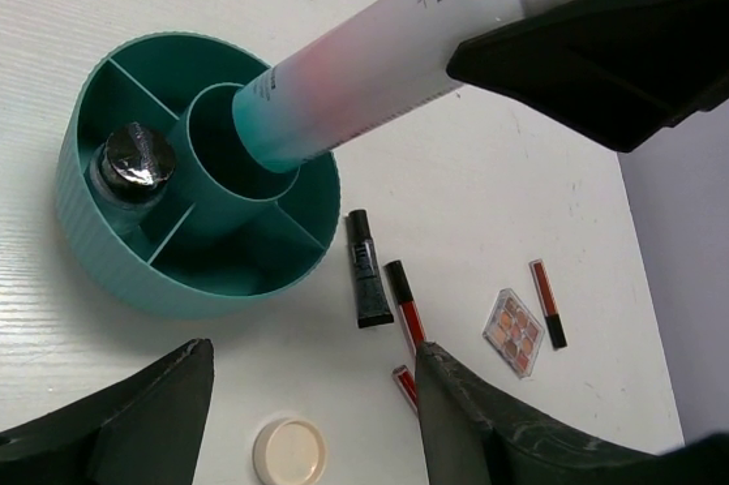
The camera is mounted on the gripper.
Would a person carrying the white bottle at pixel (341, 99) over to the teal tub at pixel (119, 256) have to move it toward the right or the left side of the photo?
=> left
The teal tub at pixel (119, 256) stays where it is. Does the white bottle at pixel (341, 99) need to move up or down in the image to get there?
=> down
